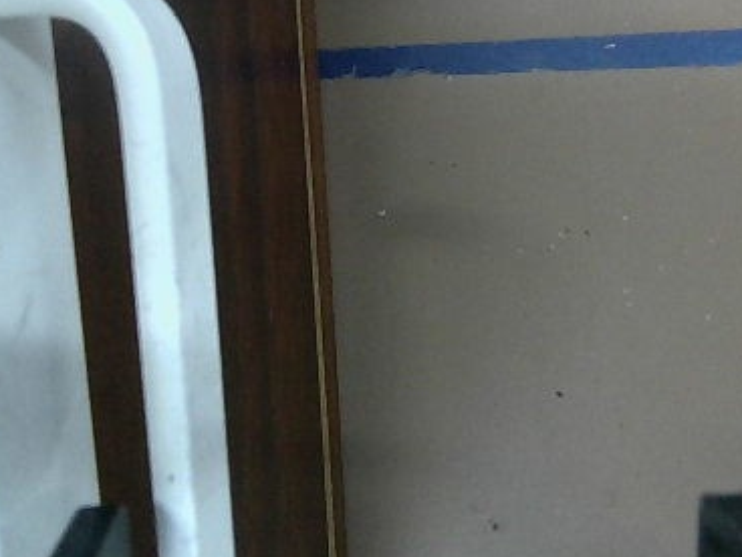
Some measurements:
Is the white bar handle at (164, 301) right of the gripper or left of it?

Left.

